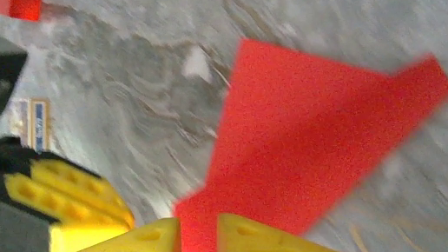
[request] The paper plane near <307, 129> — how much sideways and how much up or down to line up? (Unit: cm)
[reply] 4.4 centimetres to the right and 0.5 centimetres up
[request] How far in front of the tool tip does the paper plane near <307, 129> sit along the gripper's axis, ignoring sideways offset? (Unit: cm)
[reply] approximately 4.8 centimetres
